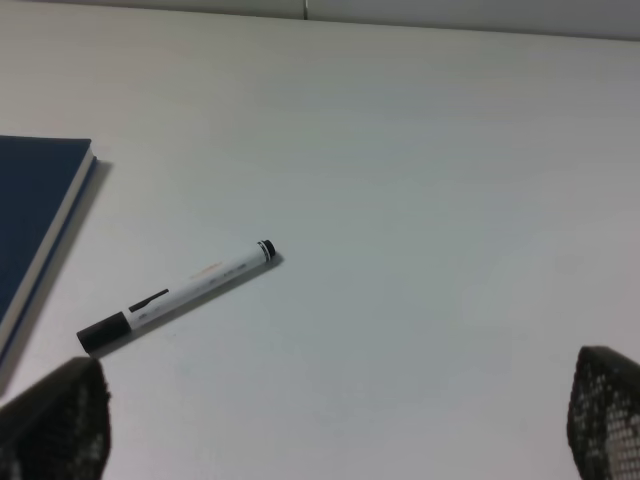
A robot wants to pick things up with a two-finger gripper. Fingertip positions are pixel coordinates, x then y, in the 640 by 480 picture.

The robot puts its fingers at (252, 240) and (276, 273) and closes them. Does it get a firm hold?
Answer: No

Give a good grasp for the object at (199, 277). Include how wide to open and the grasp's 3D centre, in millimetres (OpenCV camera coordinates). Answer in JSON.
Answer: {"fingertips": [[173, 277], [195, 313]], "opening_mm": 37, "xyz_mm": [-93, 36, 421]}

